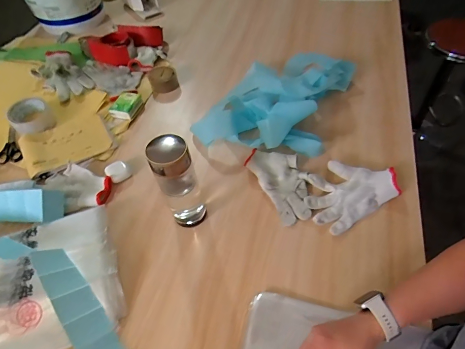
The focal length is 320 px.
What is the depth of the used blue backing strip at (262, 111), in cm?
76.9
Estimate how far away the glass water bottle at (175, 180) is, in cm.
55.5
